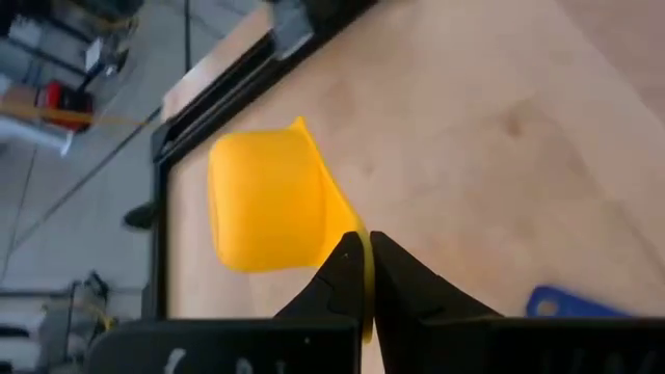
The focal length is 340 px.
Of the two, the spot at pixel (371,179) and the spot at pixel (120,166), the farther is the spot at pixel (120,166).
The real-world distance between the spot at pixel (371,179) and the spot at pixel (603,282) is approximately 18 cm.
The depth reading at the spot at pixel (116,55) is 344 cm.
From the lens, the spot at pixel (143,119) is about 272 cm away.
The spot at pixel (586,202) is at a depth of 22 cm.
